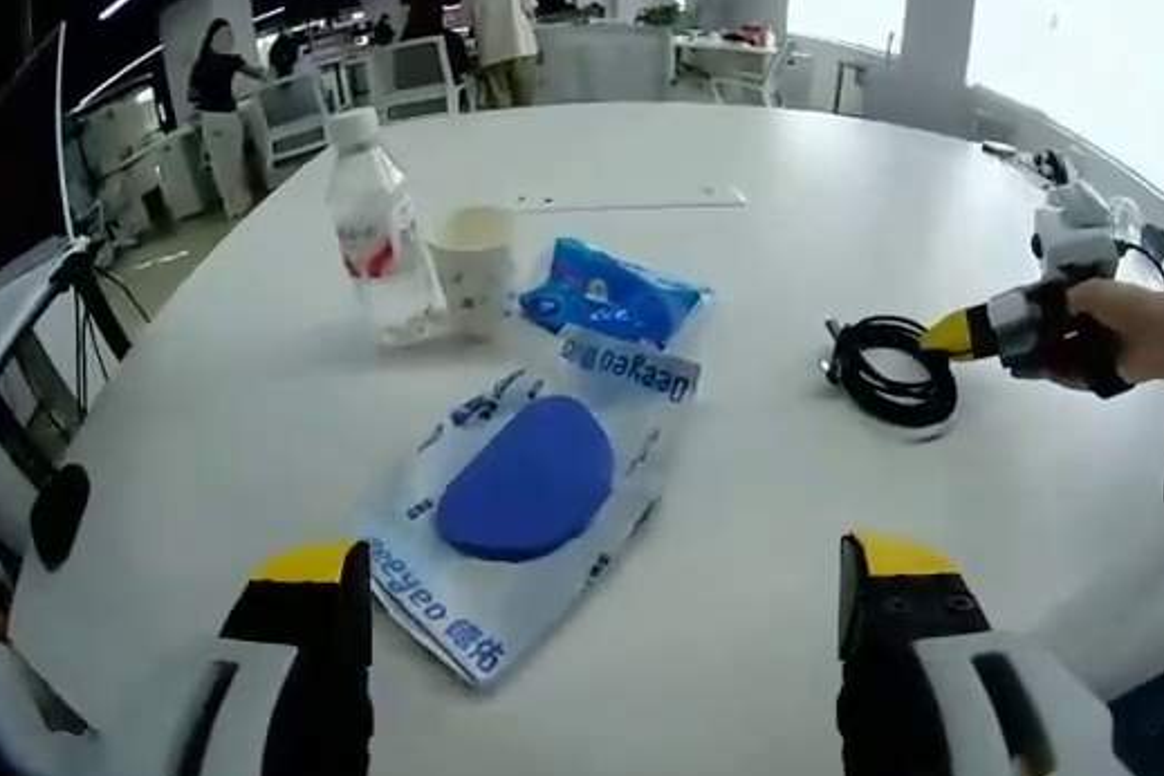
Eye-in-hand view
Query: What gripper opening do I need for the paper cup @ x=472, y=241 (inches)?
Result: approximately 2 in
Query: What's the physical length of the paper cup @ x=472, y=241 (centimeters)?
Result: approximately 10 cm
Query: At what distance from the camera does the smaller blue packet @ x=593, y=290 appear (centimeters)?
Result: approximately 37 cm
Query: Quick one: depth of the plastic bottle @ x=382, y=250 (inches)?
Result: approximately 11 in
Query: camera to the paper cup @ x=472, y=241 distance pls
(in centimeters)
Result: approximately 31 cm
